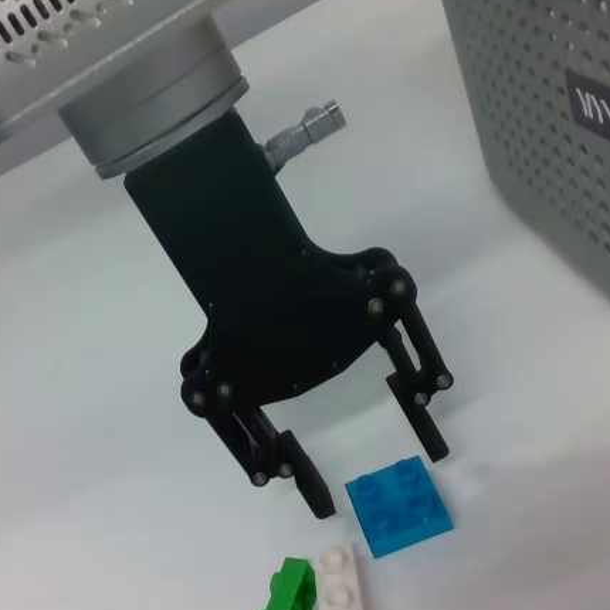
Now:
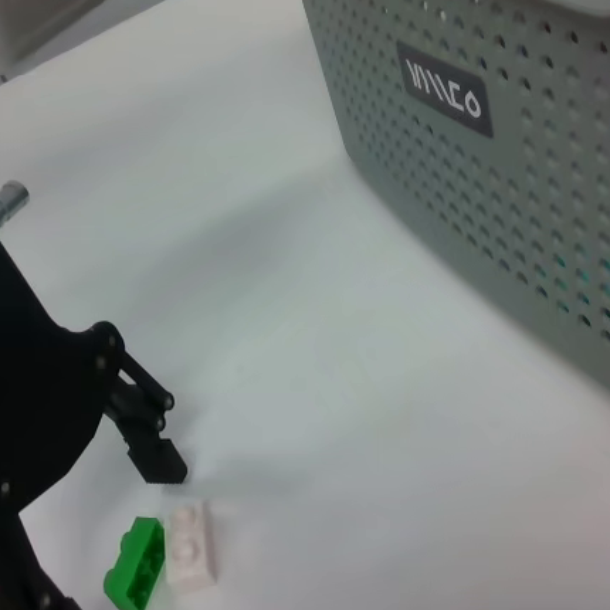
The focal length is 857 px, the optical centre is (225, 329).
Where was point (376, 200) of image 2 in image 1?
[523, 226]
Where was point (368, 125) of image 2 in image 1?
[521, 151]
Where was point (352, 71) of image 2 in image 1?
[506, 96]
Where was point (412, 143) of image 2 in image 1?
[575, 172]
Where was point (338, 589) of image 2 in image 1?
out of view
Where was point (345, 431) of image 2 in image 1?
[503, 475]
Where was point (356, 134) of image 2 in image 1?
[505, 158]
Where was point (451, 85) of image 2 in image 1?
out of view
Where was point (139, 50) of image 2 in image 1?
[262, 69]
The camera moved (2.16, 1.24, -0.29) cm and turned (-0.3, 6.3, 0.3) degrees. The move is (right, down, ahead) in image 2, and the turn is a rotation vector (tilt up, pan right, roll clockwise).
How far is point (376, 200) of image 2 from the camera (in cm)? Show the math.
Same point in image 1: (523, 226)
Lens distortion: small
With the camera's turn undone = (523, 226) rotated by (0.3, -6.3, -0.3) degrees = (420, 223)
Shift in x = 420 - 376 = 44 px
Pixels from centre = 420 - 225 = 195 px
Depth = (focal length * move right - pixels from centre * move ahead) / shift = (857 * 2.16 - 195 * (-0.29)) / 44 = (1851.12 - (-56.55)) / 44 = 1907.67 / 44 = 43.4 cm
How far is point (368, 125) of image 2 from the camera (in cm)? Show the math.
Same point in image 1: (521, 151)
Lens distortion: small
With the camera's turn undone = (521, 151) rotated by (0.3, -6.3, -0.3) degrees = (418, 151)
Shift in x = 418 - 368 = 50 px
Pixels from centre = 418 - 225 = 193 px
Depth = (focal length * move right - pixels from centre * move ahead) / shift = (857 * 2.16 - 193 * (-0.29)) / 50 = (1851.12 - (-55.97)) / 50 = 1907.09 / 50 = 38.1 cm
